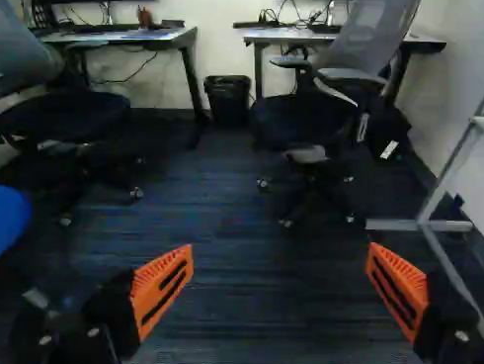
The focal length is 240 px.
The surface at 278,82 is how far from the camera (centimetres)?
209.9
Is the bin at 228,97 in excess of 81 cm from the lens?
Yes.
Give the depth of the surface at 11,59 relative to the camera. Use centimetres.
123.9
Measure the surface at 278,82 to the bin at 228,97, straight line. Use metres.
0.464
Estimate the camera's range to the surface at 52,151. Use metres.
1.251
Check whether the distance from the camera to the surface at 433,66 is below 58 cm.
No.
